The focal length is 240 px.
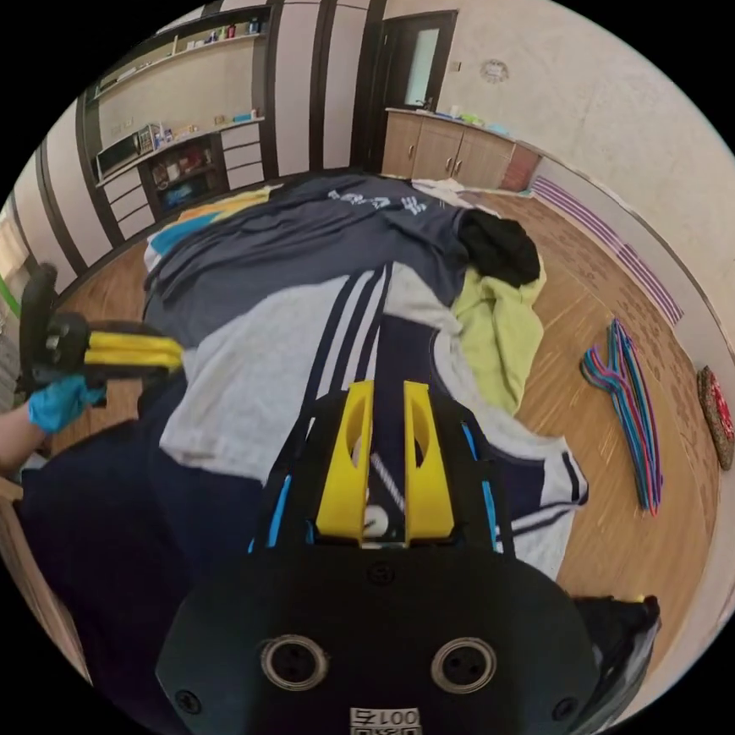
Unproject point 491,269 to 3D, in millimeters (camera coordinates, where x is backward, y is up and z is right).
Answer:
(-317, 152, 187)

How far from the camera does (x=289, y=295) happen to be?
0.850ft

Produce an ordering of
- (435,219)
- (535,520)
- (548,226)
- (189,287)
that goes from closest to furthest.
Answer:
(535,520), (189,287), (435,219), (548,226)

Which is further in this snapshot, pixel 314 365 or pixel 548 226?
pixel 548 226

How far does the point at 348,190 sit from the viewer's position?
488mm

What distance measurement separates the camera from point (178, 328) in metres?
0.281

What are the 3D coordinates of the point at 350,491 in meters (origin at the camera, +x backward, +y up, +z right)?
(-0.065, -0.037, -0.005)

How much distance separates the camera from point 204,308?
0.279 metres

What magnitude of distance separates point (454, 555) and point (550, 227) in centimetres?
136.9

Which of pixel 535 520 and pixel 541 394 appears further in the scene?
pixel 541 394

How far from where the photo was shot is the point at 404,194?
416mm

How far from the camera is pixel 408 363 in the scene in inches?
10.88

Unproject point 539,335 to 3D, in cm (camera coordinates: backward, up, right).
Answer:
(-28.7, 5.0, 24.5)

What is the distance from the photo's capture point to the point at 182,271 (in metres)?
0.323

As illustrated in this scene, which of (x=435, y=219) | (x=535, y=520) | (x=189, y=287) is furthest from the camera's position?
(x=435, y=219)

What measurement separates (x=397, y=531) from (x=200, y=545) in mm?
193

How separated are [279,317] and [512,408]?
0.304 meters

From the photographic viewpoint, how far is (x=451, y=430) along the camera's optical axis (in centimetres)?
8.4

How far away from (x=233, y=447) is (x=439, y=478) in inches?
8.05

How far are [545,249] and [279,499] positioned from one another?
0.999 meters

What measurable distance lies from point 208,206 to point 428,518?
727mm

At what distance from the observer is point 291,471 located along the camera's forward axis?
0.235ft

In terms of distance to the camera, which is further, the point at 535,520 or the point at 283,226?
the point at 283,226
